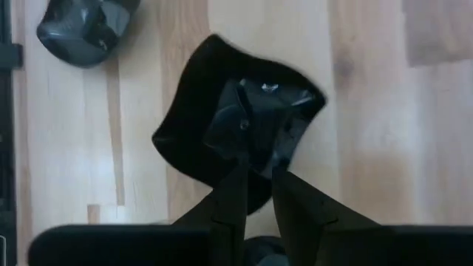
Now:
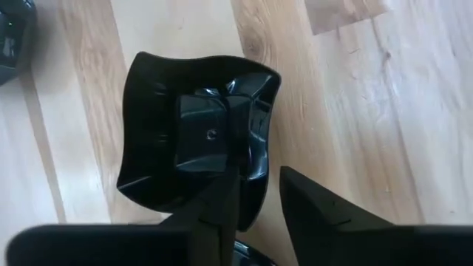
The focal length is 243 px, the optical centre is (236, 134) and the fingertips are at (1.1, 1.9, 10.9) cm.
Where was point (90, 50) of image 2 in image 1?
[178, 46]
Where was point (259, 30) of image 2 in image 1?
[352, 55]
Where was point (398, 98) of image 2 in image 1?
out of view
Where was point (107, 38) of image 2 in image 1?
[198, 35]
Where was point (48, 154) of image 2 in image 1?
[118, 129]
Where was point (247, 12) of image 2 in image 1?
[344, 38]
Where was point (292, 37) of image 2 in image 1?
[385, 66]
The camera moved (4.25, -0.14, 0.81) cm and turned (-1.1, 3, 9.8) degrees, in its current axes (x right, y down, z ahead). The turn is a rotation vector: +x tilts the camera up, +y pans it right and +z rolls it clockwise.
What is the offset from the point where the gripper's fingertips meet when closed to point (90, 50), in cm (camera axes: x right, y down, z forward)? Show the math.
In image 1: (178, 46)
Lens distortion: small
Without the rotation = (178, 46) rotated by (1.1, -3, -9.8) degrees = (149, 52)
Disparity in x = 149 − 90 = 59 px
Pixels from centre = 149 − 236 = -87 px
Depth = (focal length × move right − pixels from centre × move ahead) ÷ disparity = (243 × 4.25 − (-87) × 0.81) ÷ 59 = (1032.75 − (-70.47)) ÷ 59 = 1103.22 ÷ 59 = 18.7 cm
Right of the camera = (x − centre x) × depth ÷ focal length = (90 − 236) × 18.7 ÷ 243 = -11.2 cm
Down from the camera = (y − centre y) × depth ÷ focal length = (50 − 134) × 18.7 ÷ 243 = -6.5 cm
Offset = (right, down, depth) − fingertips = (-11.2, -6.5, 18.7) − (1.1, 1.9, 10.9) = (-12.3, -8.4, 7.8) cm
Between the fingers? no
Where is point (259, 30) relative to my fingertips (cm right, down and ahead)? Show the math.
In image 1: (352, 55)
Lens distortion: small
Without the rotation = (352, 55) rotated by (1.1, -3, -9.8) degrees = (322, 34)
Disparity in x = 322 − 259 = 63 px
Pixels from centre = 322 − 236 = 86 px
Depth = (focal length × move right − pixels from centre × move ahead) ÷ disparity = (243 × 4.25 − 86 × 0.81) ÷ 63 = (1032.75 − 69.66) ÷ 63 = 963.09 ÷ 63 = 15.3 cm
Right of the camera = (x − centre x) × depth ÷ focal length = (259 − 236) × 15.3 ÷ 243 = 1.4 cm
Down from the camera = (y − centre y) × depth ÷ focal length = (30 − 134) × 15.3 ÷ 243 = -6.5 cm
Offset = (right, down, depth) − fingertips = (1.4, -6.5, 15.3) − (1.1, 1.9, 10.9) = (0.3, -8.4, 4.4) cm
Between the fingers? no
